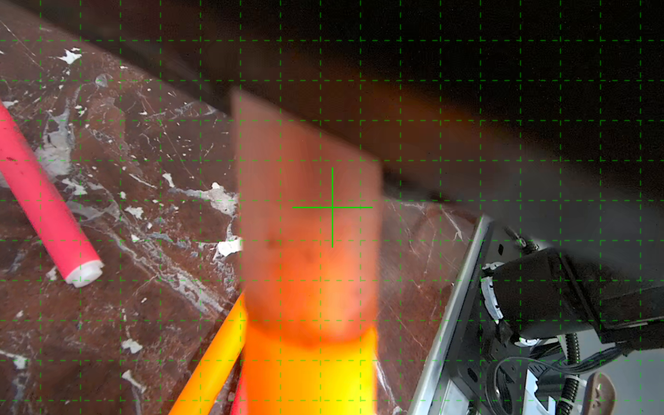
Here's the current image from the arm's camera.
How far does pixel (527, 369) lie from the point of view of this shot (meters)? 0.290 m
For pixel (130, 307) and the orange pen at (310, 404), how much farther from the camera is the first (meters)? 0.102 m
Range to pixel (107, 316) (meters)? 0.149 m
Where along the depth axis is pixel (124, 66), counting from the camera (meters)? 0.212 m
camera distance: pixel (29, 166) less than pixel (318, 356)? Nope
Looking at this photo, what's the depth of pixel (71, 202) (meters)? 0.160 m
